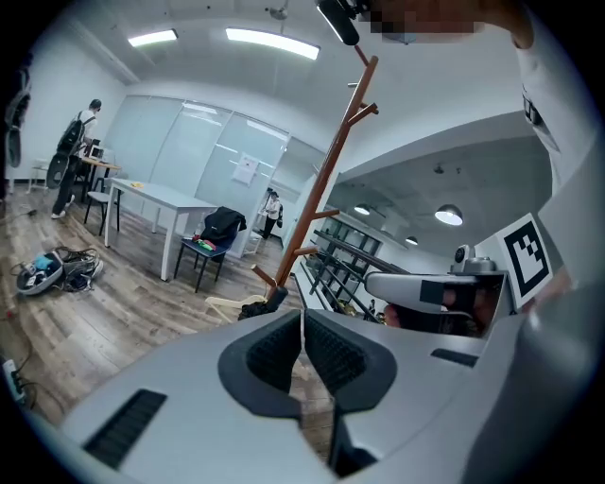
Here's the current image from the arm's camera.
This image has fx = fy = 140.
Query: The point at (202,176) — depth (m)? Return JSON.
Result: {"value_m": 2.02}
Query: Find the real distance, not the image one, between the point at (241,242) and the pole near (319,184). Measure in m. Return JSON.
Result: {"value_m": 2.35}
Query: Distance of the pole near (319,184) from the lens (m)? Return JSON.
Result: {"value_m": 0.37}
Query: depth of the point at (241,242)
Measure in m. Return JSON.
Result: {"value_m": 2.42}
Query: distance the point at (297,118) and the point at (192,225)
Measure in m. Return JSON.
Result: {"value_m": 2.69}
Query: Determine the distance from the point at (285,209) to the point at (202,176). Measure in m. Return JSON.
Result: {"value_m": 3.37}
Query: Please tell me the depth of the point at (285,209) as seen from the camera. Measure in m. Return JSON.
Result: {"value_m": 5.20}
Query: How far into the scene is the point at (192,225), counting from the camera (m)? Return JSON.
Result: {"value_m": 2.15}
